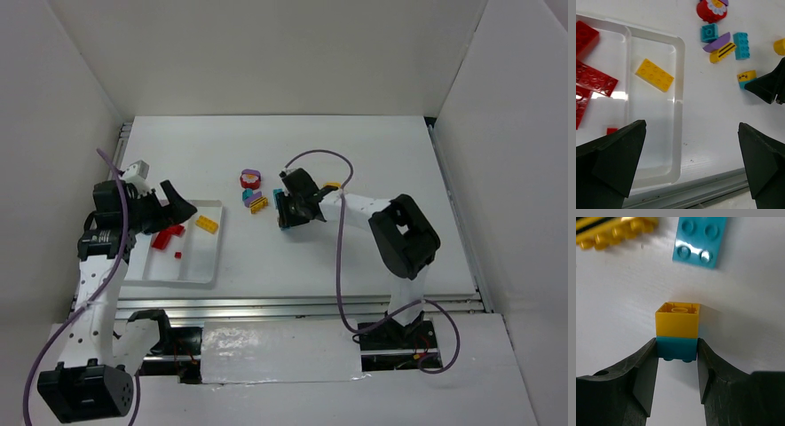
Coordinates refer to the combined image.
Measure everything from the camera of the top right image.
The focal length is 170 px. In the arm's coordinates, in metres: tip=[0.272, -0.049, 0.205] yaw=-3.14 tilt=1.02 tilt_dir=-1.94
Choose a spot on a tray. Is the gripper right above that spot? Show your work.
Tray: at (681, 109)
Where the gripper would land: (642, 117)
Gap right in the picture ≈ 0.069 m
Gap up in the picture ≈ 0.017 m
Picture right, in the arm's axes = (cos(yaw), sin(yaw)) = (cos(-3.14), sin(-3.14)) = (-1.000, -0.002)
Picture up, in the arm's axes = (-sin(yaw), cos(yaw)) = (0.002, -1.000)
Move = gap right * picture right + gap up * picture up = 0.069 * (-1.000, -0.002) + 0.017 * (0.002, -1.000) = (-0.069, -0.017) m
Goal = tip + move = (0.272, -0.049) + (-0.069, -0.017) = (0.203, -0.066) m
Distance to move = sqrt((-0.069)^2 + (-0.017)^2) = 0.071 m
Lined up (within 0.02 m)? 0.071 >= 0.02, so no
